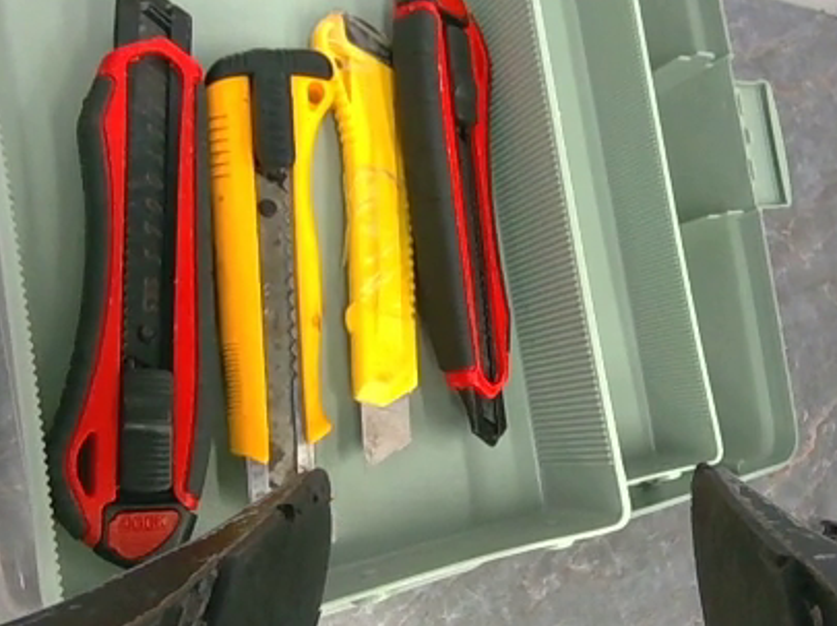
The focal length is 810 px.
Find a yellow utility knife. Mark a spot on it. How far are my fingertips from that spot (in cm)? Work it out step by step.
Where the fingertips would meet: at (509, 492), depth ≈ 14.9 cm
Yellow utility knife: at (271, 94), depth ≈ 23.6 cm
Forward = object depth - fingertip depth = 23.6 - 14.9 = 8.7 cm
Right of the fingertips ≈ -7.1 cm
Down from the fingertips ≈ -10.5 cm
Distance = √(forward² + right² + down²) = √(8.7² + (-7.1)² + (-10.5)²) = 15.4 cm
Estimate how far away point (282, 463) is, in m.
0.23
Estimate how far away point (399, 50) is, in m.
0.26
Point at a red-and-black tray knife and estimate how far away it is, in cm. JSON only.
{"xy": [441, 56], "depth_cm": 26.2}
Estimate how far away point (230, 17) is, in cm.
24.9
